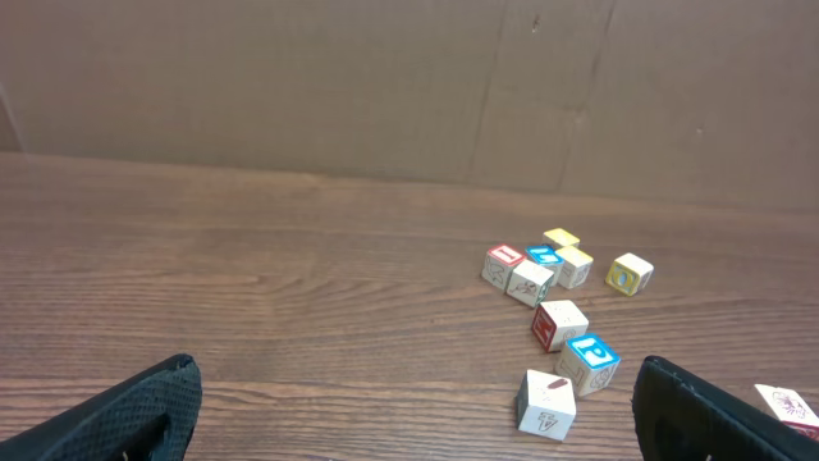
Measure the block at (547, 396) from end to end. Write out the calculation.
Physical span ≈ 3.9 cm
Endpoints: (539, 434), (553, 375)
Span in the image = √((553 - 539)² + (434 - 375)²) = 61 px
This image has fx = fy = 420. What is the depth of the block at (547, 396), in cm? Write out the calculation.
Distance from the camera = focal length · physical span / span in the image = 420 · 3.9 / 61 = 26.9 cm
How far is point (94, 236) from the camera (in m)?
0.408
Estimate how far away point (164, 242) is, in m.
0.413
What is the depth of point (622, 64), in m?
0.566
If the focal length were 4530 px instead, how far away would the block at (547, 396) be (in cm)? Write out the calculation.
Distance from the camera = focal length · physical span / span in the image = 4530 · 3.9 / 61 = 289.6 cm
